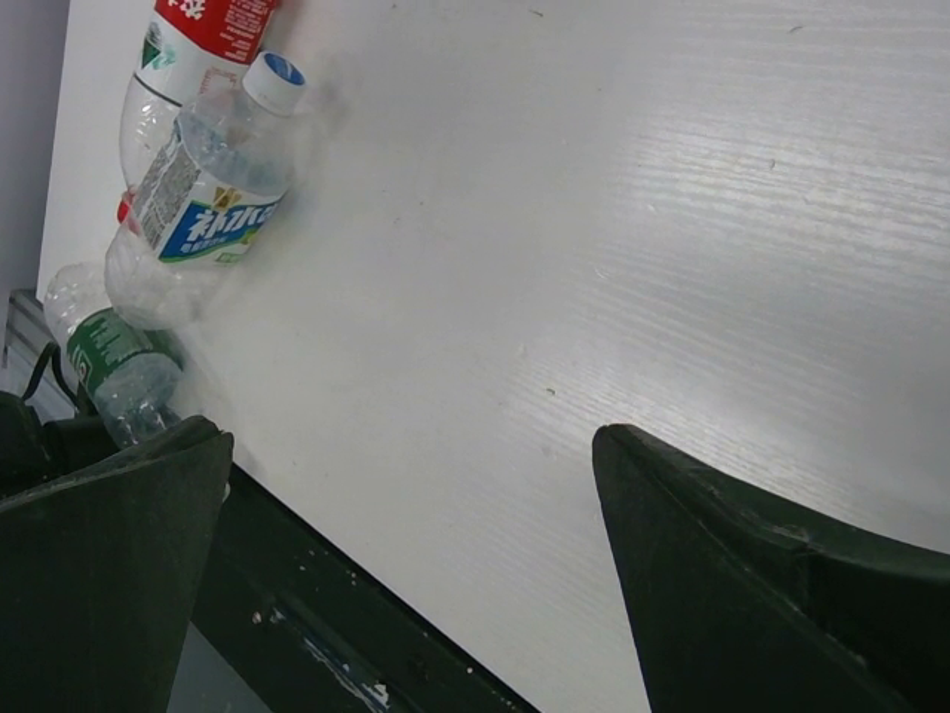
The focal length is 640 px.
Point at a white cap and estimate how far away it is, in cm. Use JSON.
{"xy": [273, 82], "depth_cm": 33.7}
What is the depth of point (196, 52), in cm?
37.1
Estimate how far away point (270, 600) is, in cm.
42.6
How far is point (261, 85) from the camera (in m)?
0.338
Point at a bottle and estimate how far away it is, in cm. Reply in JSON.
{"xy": [217, 181], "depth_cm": 35.2}
